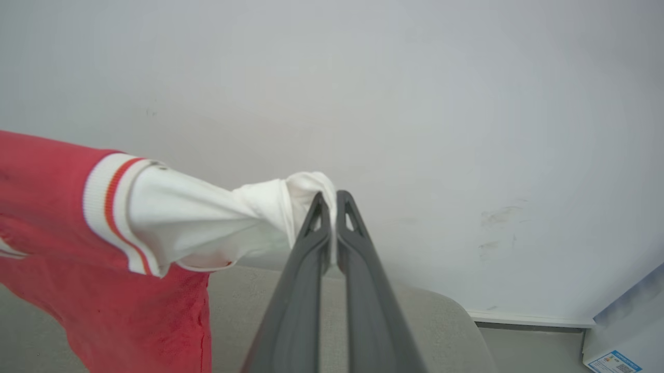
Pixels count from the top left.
The surface at (582, 39) or the surface at (602, 340), farther from camera? Reply in plain English. The surface at (602, 340) is further away.
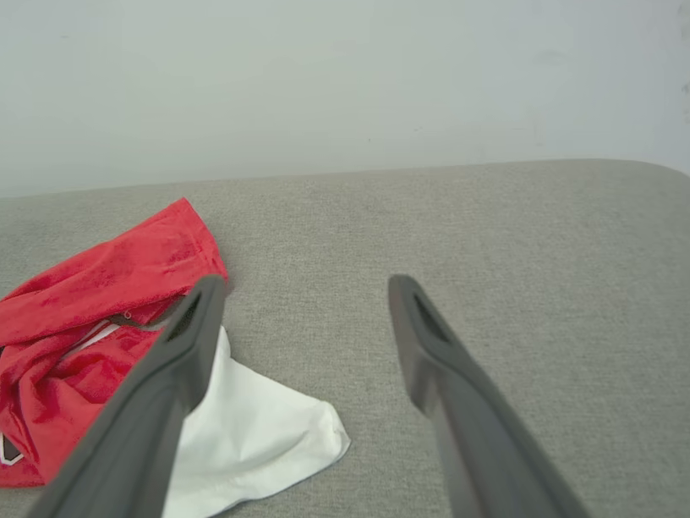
The garment at (41, 344) or the surface at (514, 201), farther from camera? Reply in plain English. The surface at (514, 201) is further away.
